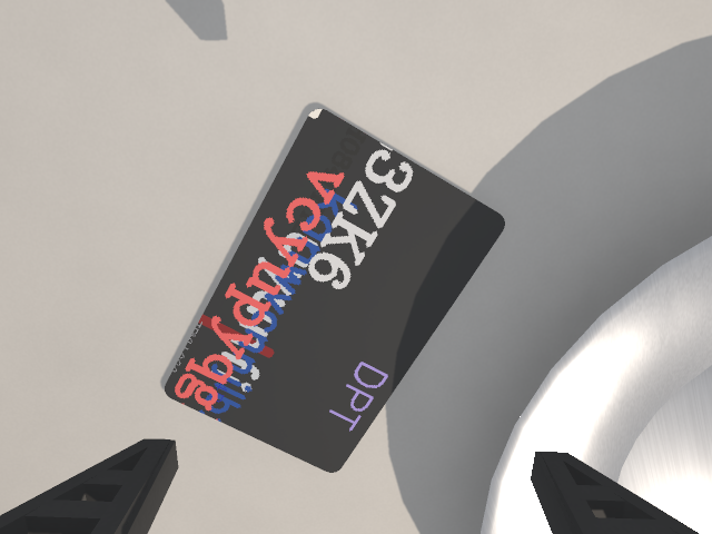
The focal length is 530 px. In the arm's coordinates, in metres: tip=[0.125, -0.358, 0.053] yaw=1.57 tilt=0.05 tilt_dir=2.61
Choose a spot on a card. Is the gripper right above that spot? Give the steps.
Card: at (332, 294)
Going straight down, the gripper lands at: (353, 348)
Gap right in the image ≈ -0.005 m
Gap up in the image ≈ 0.015 m
Image right, in the arm's axes = (cos(yaw), sin(yaw)) = (cos(1.57), sin(1.57)) = (0.001, 1.000)
Image up, in the arm's axes = (-sin(yaw), cos(yaw)) = (-1.000, 0.001)
Move = gap right × image right + gap up × image up = -0.005 × (0.001, 1.000) + 0.015 × (-1.000, 0.001) = (-0.015, -0.005) m
New position = tip + move = (0.125, -0.358) + (-0.015, -0.005) = (0.110, -0.363) m
Distance to move = √((-0.015)² + (-0.005)²) = 0.016 m
Lined up (within 0.02 m)? 0.016 < 0.02, so yes
